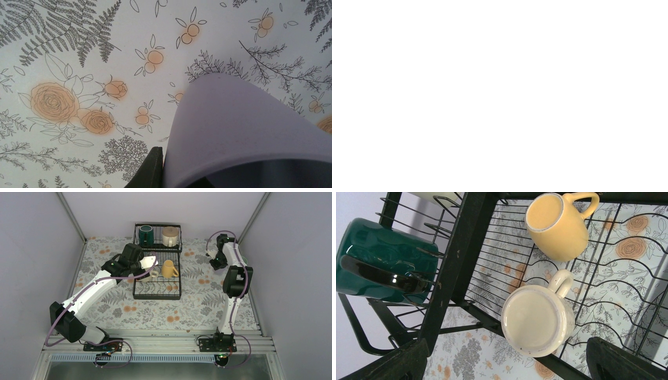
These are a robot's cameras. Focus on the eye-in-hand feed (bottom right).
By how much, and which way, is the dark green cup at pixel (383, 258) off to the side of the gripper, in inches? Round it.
5 in left.
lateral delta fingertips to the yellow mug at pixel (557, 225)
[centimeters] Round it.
7 cm right.
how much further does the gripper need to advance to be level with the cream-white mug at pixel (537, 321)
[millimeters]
120 mm.
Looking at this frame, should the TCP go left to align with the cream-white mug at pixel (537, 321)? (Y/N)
N.
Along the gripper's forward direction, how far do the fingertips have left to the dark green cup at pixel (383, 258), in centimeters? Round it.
9 cm.
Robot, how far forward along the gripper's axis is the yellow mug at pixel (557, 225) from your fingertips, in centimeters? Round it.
16 cm.
